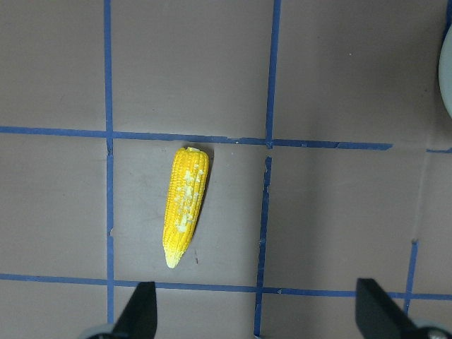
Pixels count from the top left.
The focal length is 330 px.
Before approaching the corn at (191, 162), how far must I move horizontally and vertically to be lined up?
The in-plane displacement between the gripper axis and the corn amounts to 6.6cm to the left and 3.5cm up.
Project the fingertip-to-corn vector onto the approach axis: how long is it?
The axial distance from the jaws to the corn is 29.8cm.
